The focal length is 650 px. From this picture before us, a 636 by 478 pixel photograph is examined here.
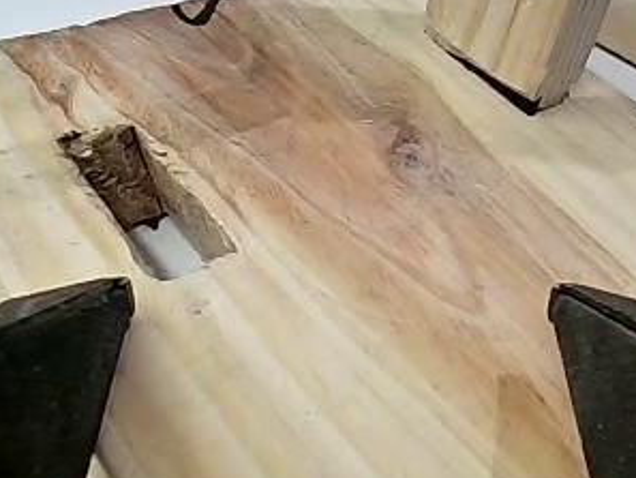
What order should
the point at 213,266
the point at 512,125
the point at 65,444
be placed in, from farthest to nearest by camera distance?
the point at 512,125 → the point at 213,266 → the point at 65,444

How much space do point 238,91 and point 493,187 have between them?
0.058 meters

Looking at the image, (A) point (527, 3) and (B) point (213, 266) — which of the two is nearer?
(B) point (213, 266)

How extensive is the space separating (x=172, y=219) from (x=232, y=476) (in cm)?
5.6

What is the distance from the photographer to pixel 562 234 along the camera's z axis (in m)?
0.129

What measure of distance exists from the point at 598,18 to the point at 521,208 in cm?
6.5

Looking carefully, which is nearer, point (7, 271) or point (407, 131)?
point (7, 271)

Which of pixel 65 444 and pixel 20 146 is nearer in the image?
pixel 65 444

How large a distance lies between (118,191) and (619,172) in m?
0.108

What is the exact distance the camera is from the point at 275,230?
0.118 metres

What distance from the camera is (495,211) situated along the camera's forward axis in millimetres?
130

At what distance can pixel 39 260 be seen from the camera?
10.8 cm

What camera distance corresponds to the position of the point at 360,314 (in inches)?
4.26

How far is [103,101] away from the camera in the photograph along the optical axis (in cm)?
13.3

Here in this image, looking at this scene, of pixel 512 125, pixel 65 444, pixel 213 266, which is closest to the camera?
pixel 65 444

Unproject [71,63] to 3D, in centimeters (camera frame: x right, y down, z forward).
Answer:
(-5.1, -3.6, 13.9)

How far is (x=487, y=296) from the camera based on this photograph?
0.376 ft

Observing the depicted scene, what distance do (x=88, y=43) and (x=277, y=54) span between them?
0.040 m

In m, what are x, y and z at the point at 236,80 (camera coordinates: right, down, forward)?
(-0.018, -0.035, 0.143)

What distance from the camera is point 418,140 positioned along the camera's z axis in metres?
0.140

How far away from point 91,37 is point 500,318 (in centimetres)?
10.5

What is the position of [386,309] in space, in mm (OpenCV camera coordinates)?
(12, 12, 110)

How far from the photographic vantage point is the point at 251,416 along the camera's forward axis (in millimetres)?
95
